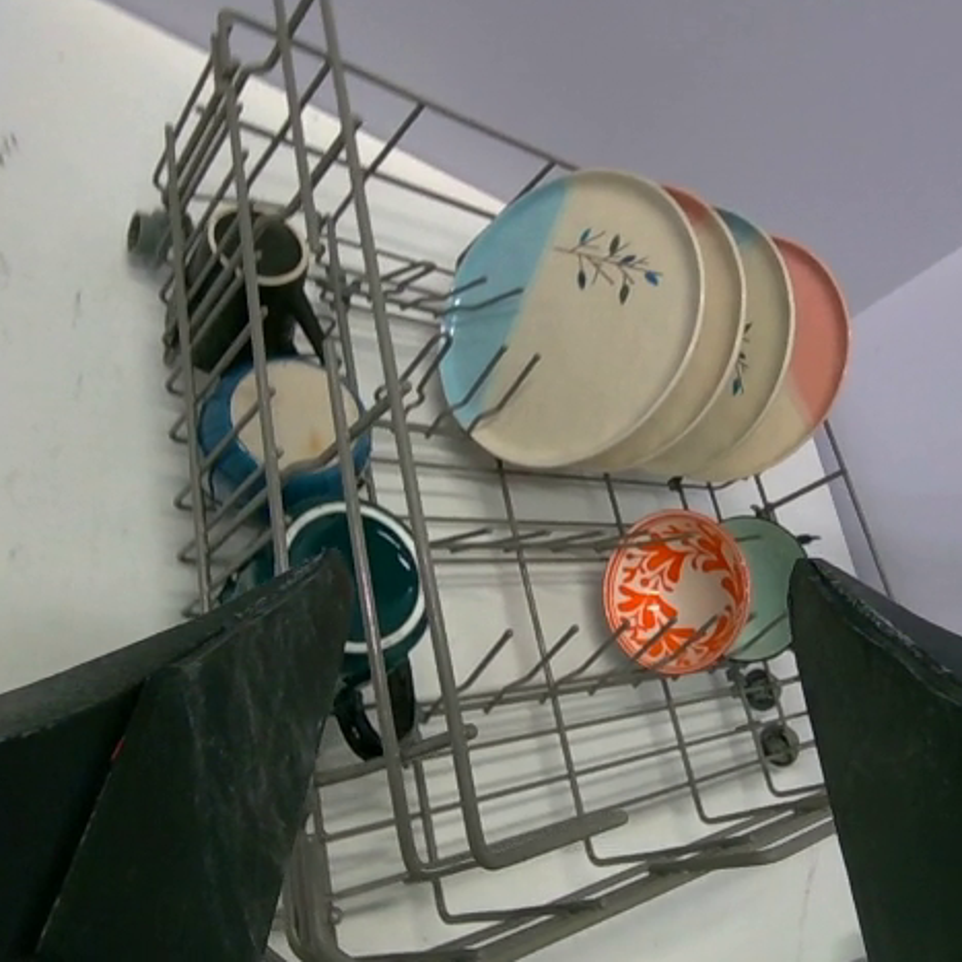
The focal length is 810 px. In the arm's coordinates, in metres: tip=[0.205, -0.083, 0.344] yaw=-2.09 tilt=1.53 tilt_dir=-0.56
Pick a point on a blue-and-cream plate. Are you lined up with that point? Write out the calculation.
Blue-and-cream plate: pixel (575, 318)
Spot straight below the gripper: (76, 845)
Gap right in the image ≈ 0.152 m
Gap up in the image ≈ 0.331 m
Image right, in the arm's axes = (cos(yaw), sin(yaw)) = (cos(-2.09), sin(-2.09)) = (-0.496, -0.868)
Image up, in the arm's axes = (-sin(yaw), cos(yaw)) = (0.868, -0.496)
Move = gap right × image right + gap up × image up = 0.152 × (-0.496, -0.868) + 0.331 × (0.868, -0.496) = (0.212, -0.296) m
New position = tip + move = (0.205, -0.083) + (0.212, -0.296) = (0.417, -0.379) m
Length of the move = √(0.212² + (-0.296)²) = 0.364 m
Lined up (within 0.02 m)? 0.364 ≥ 0.02, so no
